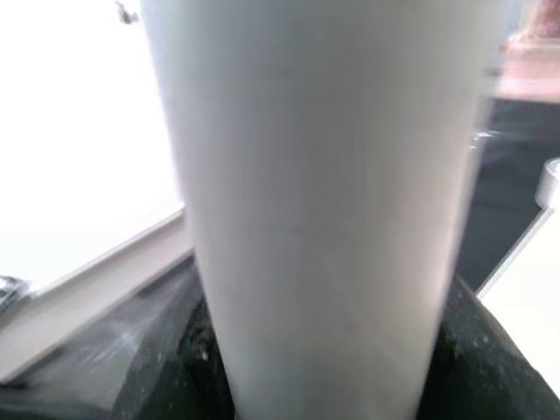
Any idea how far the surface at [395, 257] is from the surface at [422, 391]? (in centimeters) 2.7 centimeters
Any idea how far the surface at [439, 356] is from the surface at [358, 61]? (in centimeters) 4.9 centimeters
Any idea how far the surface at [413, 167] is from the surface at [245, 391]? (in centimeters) 4.5 centimeters
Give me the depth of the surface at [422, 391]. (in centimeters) 6.3 centimeters
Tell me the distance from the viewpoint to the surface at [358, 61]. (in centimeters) 4.2 centimeters
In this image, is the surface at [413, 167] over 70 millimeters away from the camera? No
